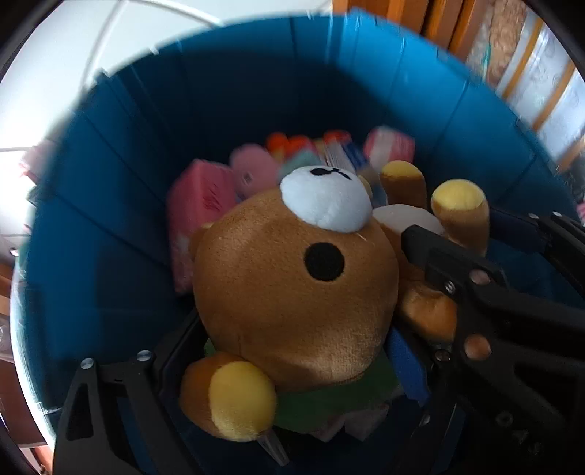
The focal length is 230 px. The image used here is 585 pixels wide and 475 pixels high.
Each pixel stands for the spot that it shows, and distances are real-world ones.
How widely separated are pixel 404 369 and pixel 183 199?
9.02 inches

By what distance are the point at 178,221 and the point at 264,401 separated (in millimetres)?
194

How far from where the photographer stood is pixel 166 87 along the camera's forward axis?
8.94 inches

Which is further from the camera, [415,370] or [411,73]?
[411,73]

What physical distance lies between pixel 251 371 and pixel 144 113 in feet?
1.142

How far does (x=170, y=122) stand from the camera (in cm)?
27.5

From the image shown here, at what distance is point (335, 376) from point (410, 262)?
2.44 inches

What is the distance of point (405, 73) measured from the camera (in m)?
0.193

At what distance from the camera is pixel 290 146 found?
280 millimetres

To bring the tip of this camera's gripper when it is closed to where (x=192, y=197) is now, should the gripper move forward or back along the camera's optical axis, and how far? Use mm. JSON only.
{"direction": "forward", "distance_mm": 64}

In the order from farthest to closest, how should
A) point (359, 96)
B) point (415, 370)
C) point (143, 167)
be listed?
point (359, 96), point (143, 167), point (415, 370)

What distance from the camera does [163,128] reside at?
0.271 metres

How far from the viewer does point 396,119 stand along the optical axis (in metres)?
0.253

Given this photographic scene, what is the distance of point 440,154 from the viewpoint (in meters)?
0.215

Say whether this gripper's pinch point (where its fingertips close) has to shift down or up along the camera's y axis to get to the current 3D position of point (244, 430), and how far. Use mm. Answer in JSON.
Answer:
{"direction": "down", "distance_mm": 38}

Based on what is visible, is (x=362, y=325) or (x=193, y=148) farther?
(x=193, y=148)

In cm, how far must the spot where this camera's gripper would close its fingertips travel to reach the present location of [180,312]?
13.7

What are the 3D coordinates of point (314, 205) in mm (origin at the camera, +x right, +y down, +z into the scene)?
(9, -17, 88)

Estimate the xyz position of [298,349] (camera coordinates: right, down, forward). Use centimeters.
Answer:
(0.2, 4.1, 8.3)

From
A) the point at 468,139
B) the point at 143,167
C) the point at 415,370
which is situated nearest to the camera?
the point at 415,370

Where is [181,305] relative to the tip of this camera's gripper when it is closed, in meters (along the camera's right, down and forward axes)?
(-0.115, 0.026, 0.077)

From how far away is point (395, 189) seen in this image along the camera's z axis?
0.481 feet

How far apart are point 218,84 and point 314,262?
33.6 centimetres

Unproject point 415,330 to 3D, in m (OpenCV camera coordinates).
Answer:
(0.059, 0.040, 0.091)

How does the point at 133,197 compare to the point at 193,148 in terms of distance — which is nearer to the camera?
the point at 133,197

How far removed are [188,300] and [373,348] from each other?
0.204m

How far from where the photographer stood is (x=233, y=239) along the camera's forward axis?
0.089 metres
